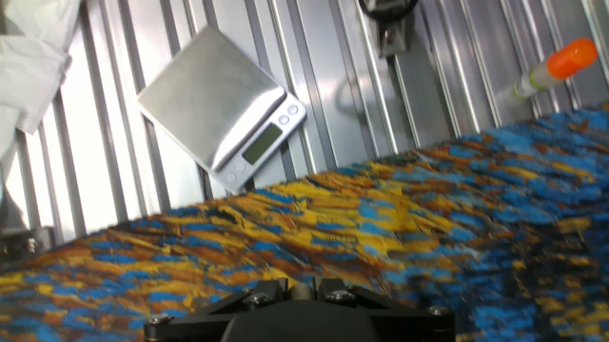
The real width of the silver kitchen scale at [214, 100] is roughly 123 mm.
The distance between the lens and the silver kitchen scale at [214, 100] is 389 mm.
